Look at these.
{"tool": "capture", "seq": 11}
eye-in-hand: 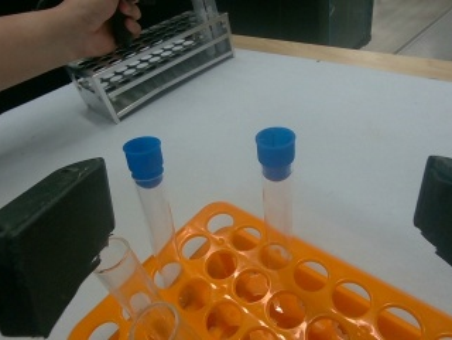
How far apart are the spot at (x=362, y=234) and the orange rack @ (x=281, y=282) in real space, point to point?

roughly 9.9 cm

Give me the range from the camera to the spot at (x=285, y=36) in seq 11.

roughly 159.0 cm

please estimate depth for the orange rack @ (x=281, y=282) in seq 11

roughly 15.9 cm

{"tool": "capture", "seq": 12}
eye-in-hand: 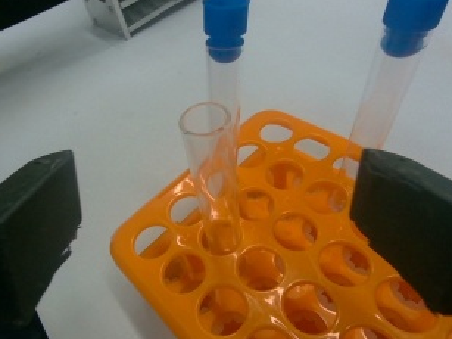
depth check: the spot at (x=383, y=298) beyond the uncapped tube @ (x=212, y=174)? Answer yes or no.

yes

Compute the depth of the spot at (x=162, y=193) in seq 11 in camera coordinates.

roughly 14.8 cm

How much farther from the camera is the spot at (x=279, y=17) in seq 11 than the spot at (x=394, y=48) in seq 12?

140.6 cm

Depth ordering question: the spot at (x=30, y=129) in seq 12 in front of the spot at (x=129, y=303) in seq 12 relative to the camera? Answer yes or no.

no

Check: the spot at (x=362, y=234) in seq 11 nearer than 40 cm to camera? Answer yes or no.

yes

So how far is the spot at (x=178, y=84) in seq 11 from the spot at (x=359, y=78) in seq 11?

roughly 27.4 cm

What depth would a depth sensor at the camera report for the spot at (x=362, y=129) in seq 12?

roughly 14.0 cm

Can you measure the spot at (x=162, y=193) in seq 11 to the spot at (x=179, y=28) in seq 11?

roughly 40.5 cm

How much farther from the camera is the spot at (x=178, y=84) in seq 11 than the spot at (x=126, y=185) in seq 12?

26.7 cm

